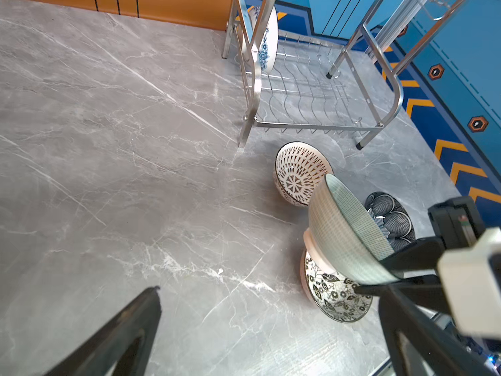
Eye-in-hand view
Question: In camera depth, does carrying the black-and-white leaf-patterned bowl located at (344,306) to the pale mint green bowl located at (344,229) take it farther from the lens or closer to the lens?
Answer: closer

Question: Looking at the lattice bowl located at (302,166), would the pale mint green bowl located at (344,229) have to come closer to the camera or go farther from it to end up there?
Answer: farther

Question: In the image, should the pale mint green bowl located at (344,229) move up or down to reach the lattice bowl located at (302,166)?
Answer: up

Question: To get to the lattice bowl located at (302,166), what vertical direction in the photo does the black-and-white leaf-patterned bowl located at (344,306) need to move in?
Answer: up

